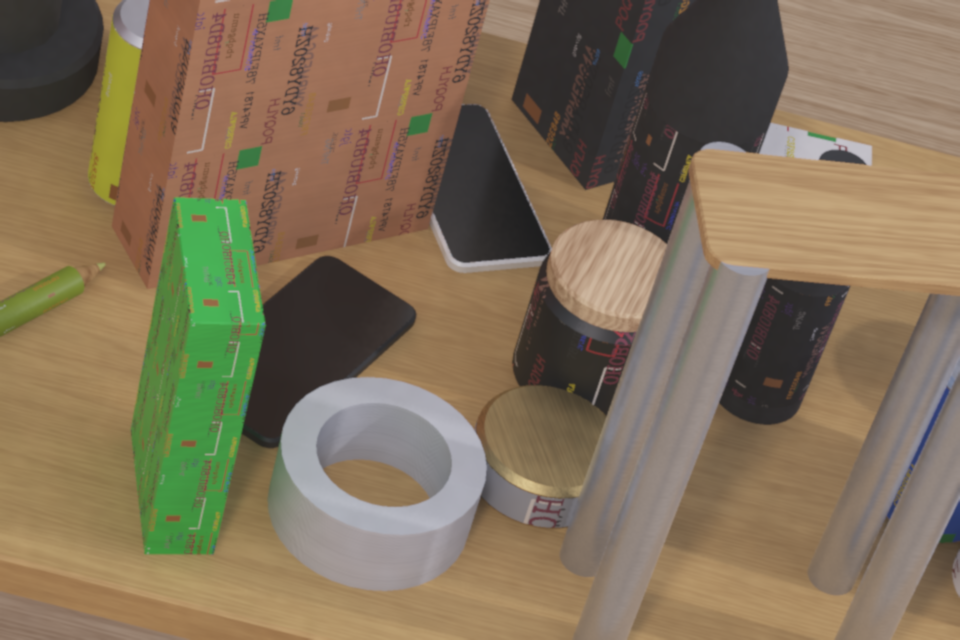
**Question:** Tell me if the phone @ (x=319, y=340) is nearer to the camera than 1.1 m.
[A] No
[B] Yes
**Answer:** [A] No

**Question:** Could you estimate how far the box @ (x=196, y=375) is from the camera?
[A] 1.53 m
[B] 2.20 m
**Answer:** [A] 1.53 m

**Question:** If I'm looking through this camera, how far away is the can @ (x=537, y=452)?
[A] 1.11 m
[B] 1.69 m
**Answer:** [B] 1.69 m

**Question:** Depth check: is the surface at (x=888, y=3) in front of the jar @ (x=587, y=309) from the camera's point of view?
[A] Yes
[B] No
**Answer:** [B] No

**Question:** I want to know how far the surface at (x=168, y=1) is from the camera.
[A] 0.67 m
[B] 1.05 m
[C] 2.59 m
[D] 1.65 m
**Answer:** [D] 1.65 m

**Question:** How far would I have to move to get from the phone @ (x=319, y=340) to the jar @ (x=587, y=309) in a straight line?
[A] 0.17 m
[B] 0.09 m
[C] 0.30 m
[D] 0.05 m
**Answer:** [A] 0.17 m

